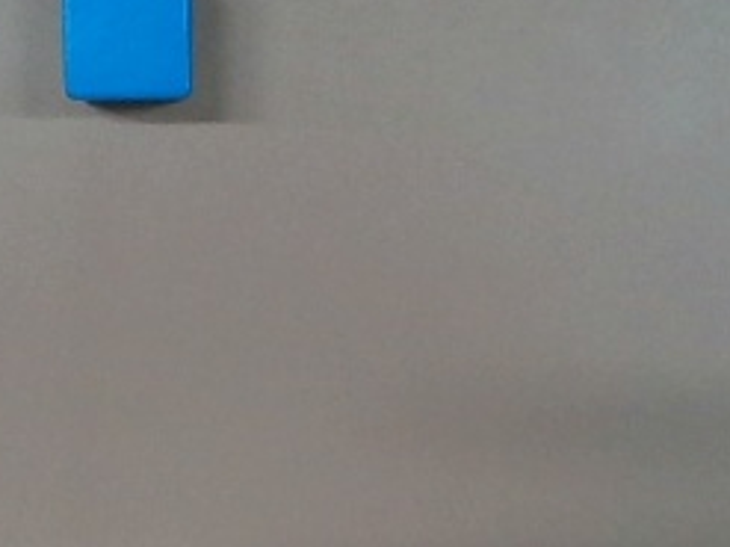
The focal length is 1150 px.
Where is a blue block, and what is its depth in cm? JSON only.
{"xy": [122, 13], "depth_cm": 43.6}
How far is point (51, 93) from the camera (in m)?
0.494
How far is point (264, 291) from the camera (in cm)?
51.2
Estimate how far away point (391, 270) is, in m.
0.508
